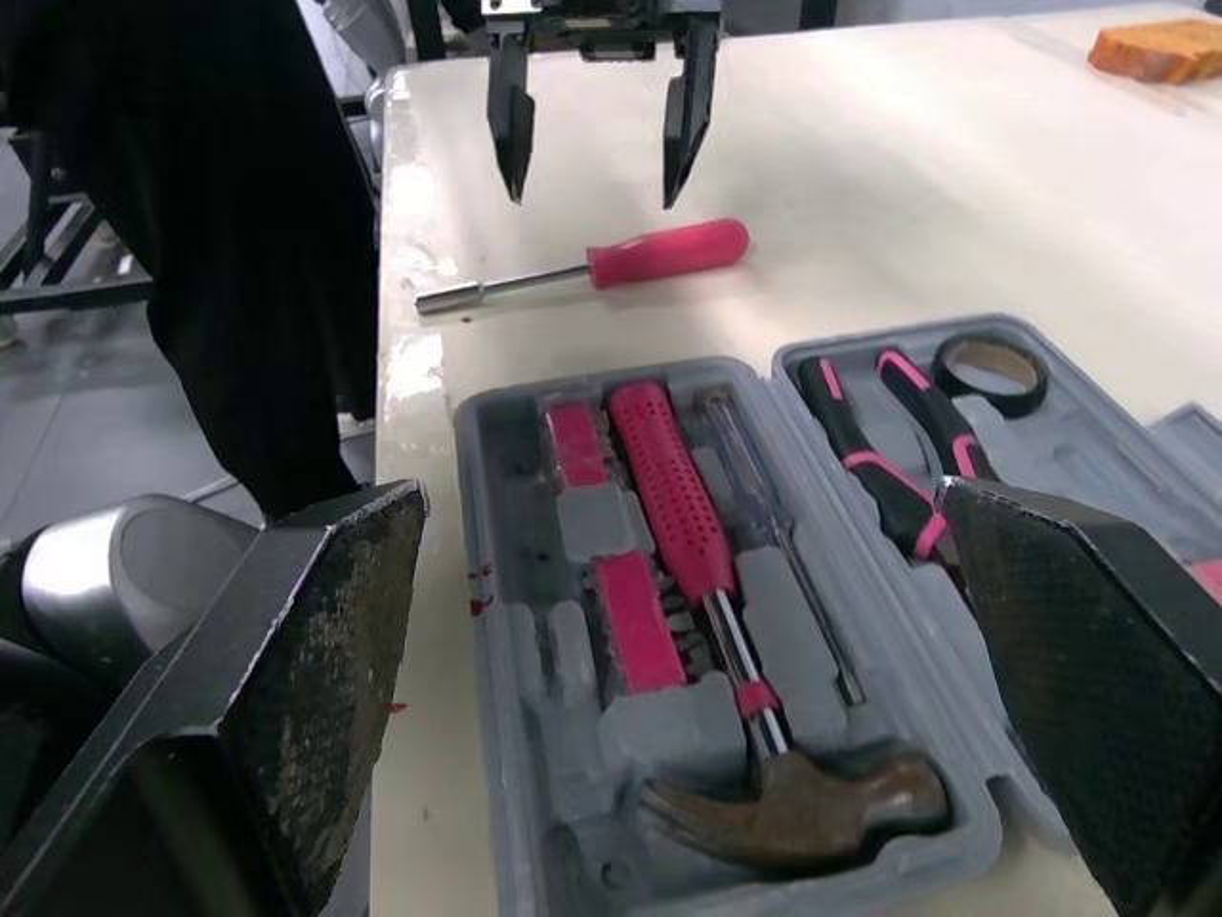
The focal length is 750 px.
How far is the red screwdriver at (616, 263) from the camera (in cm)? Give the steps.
Real size ≈ 17.4 cm
Opposite edges: (417, 303), (749, 237)
Size in pixels = √((749 − 417)² + (303 − 237)²) = 338 px
Distance = focal length × real size / size in pixels = 750 × 17.4 / 338 = 38.6 cm
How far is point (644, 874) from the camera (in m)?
0.178
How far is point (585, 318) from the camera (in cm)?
36.5
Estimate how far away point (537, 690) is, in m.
0.212
